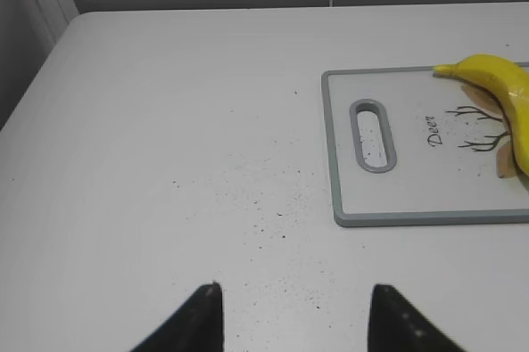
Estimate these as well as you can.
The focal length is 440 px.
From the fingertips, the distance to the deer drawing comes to 44.3cm.
